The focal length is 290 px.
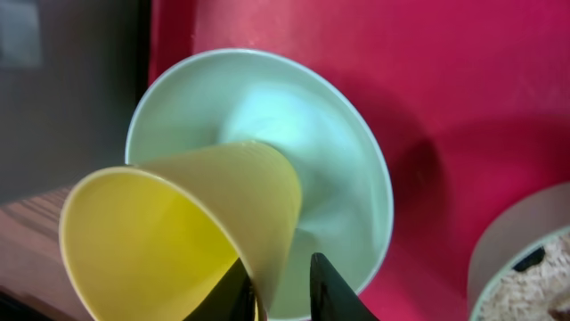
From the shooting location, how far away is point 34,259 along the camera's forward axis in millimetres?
278

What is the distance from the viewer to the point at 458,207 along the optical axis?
0.452ft

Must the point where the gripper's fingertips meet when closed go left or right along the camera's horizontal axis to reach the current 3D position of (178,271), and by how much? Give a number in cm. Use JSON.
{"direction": "left", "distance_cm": 4.7}

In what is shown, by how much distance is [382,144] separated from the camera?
0.141 meters

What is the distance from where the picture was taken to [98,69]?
0.152 metres

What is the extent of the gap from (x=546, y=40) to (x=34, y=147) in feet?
0.740

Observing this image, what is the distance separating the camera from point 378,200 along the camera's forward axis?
0.137 metres

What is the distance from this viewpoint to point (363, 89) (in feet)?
0.451

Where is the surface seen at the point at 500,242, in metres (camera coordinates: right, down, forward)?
(0.087, 0.033, 0.115)

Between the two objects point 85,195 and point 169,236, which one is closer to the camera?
point 85,195

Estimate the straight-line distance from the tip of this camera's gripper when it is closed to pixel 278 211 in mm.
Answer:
23

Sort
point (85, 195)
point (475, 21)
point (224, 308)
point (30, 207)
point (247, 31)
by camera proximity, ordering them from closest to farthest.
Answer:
point (224, 308)
point (85, 195)
point (475, 21)
point (247, 31)
point (30, 207)

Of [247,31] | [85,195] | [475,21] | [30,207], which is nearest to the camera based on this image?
[85,195]

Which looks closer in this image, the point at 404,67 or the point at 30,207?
the point at 404,67

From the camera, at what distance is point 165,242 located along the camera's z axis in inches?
5.22

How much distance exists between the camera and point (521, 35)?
0.113m

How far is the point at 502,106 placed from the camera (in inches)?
4.77

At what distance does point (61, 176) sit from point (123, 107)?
0.051m

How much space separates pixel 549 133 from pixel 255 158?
0.406ft

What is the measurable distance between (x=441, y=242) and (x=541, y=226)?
5.1cm

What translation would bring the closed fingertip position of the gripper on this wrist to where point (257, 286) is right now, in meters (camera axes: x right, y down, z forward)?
(-0.007, 0.000, -0.015)

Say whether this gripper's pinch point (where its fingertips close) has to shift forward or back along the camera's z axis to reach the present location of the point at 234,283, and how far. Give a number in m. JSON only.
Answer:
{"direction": "back", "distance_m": 0.024}

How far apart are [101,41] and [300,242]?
149mm

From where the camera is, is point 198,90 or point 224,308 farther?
point 198,90

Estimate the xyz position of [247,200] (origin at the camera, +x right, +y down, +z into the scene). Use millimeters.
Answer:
(-11, 13, 95)

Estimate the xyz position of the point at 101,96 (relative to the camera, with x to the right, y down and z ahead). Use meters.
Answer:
(-0.100, -0.035, 0.159)

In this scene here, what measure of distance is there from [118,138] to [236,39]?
9.7cm
